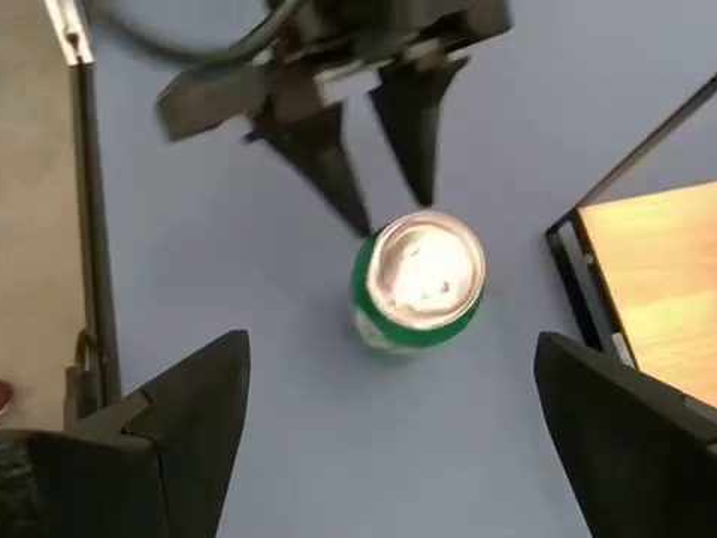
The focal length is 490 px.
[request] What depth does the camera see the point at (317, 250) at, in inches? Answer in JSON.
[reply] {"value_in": 13.8}
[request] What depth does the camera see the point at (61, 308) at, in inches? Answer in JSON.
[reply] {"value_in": 44.2}
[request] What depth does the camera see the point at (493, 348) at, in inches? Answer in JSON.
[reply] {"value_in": 13.2}
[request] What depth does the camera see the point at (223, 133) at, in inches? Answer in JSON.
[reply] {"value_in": 15.0}
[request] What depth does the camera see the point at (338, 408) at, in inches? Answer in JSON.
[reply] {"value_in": 12.3}
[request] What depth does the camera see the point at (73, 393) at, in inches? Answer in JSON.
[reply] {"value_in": 10.8}
